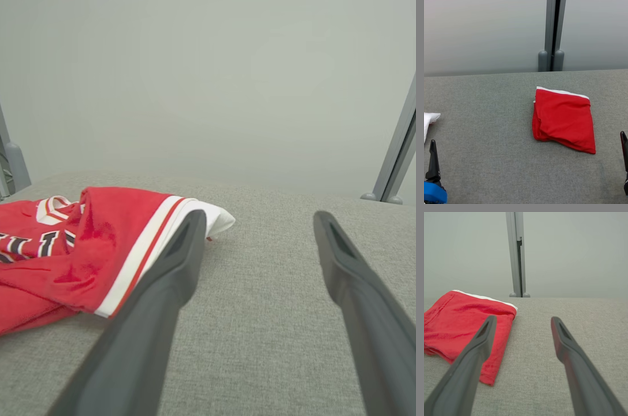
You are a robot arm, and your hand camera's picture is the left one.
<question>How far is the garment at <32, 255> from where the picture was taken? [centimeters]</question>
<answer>23.5 centimeters from the camera.</answer>
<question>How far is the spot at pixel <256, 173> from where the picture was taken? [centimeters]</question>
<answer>71.6 centimeters from the camera.</answer>
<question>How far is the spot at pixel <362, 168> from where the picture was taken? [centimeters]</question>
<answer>63.7 centimeters from the camera.</answer>
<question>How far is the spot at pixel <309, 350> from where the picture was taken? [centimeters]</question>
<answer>19.4 centimeters from the camera.</answer>
